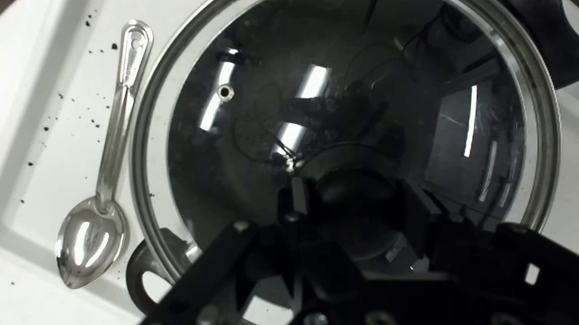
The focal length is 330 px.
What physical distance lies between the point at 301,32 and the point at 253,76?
0.127 feet

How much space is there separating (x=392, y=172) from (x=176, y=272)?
0.151 metres

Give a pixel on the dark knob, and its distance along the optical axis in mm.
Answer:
[355, 188], 151 mm

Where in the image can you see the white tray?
(68,148)

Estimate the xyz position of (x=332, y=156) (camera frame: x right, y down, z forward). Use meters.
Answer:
(0.021, -0.004, 0.167)

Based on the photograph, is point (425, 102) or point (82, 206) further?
point (82, 206)

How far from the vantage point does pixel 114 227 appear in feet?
1.184

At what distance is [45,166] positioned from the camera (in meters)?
0.364

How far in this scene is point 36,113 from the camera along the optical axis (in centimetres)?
34.3

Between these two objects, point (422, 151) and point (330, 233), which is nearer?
point (330, 233)

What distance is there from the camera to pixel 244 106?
20.7 centimetres

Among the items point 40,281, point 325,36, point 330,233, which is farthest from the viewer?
point 40,281

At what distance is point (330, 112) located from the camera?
202 mm

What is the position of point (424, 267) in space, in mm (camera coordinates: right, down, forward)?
(79, 61, 195)

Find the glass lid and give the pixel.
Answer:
[343,117]

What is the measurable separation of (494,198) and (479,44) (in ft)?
0.311

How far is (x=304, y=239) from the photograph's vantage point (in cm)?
11.2

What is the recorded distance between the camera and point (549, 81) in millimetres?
184

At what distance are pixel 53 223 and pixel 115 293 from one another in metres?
0.109

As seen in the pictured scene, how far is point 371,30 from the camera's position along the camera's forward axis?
0.195m
